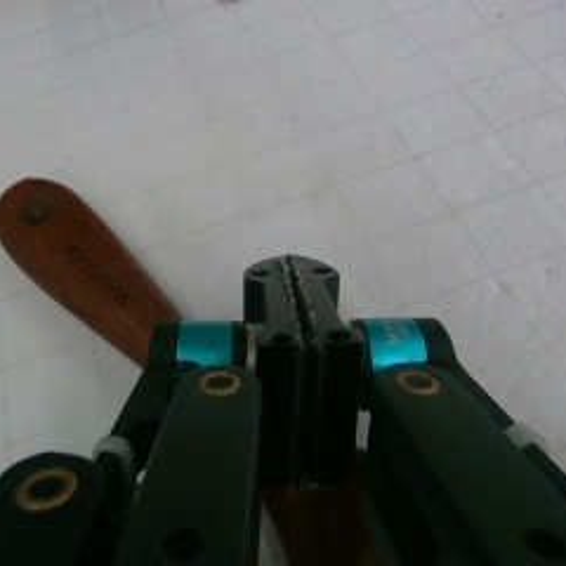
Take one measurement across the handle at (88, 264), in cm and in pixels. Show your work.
Physical size ≈ 2.1 cm
Edge pixels: (54, 299), (116, 237)
Apparent size = sqrt((116 - 54)^2 + (299 - 237)^2) = 88 px
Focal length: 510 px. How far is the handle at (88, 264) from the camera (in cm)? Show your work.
Depth = focal length * physical size / apparent size = 510 * 2.1 / 88 = 12.2 cm
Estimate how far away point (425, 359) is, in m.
0.075
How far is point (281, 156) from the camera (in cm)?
14.7
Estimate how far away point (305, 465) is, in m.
0.078
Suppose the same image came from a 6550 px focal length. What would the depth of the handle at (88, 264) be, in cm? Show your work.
Depth = focal length * physical size / apparent size = 6550 * 2.1 / 88 = 156.3 cm
